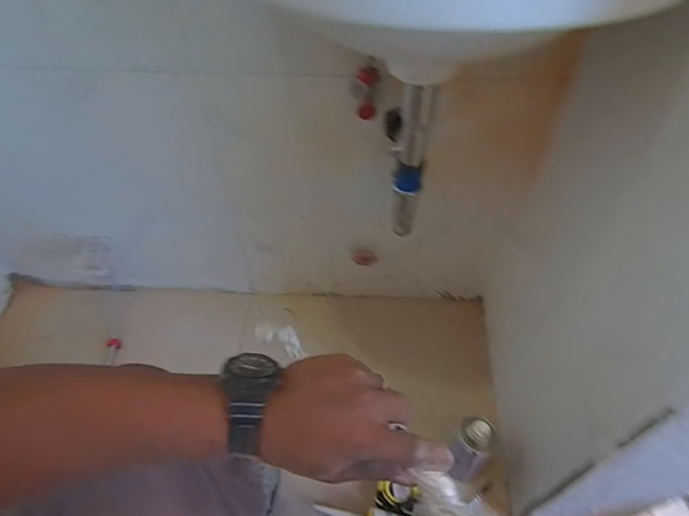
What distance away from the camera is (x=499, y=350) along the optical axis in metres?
0.922

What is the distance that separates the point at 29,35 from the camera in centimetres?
49.3

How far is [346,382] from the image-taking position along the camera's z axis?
324 mm

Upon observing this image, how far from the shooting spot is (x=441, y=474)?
0.321 m

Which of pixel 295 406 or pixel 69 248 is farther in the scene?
pixel 69 248

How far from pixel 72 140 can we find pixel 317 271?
554mm

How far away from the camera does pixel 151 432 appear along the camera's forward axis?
0.322 meters

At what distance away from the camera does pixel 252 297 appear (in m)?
1.102

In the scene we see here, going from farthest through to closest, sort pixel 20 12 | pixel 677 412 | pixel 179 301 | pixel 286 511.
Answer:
1. pixel 179 301
2. pixel 286 511
3. pixel 20 12
4. pixel 677 412

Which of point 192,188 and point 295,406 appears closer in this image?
point 295,406

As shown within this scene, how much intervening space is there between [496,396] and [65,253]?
91.7 cm

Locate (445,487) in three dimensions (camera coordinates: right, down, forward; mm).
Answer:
(72, 163, 315)

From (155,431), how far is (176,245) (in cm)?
76.1

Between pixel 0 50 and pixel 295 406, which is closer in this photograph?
pixel 295 406

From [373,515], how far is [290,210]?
2.059 ft

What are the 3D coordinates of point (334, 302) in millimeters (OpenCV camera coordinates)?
(-23, 108, 1076)

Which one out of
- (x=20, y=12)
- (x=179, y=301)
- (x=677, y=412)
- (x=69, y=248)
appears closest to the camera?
(x=677, y=412)

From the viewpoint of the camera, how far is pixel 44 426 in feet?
0.931

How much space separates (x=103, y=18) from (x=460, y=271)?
81.8 cm

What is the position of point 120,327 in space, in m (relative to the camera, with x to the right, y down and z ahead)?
(-0.553, 0.173, 1.096)

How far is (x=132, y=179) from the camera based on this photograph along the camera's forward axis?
0.868 m

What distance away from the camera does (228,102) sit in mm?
838

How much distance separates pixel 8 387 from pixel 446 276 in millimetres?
884
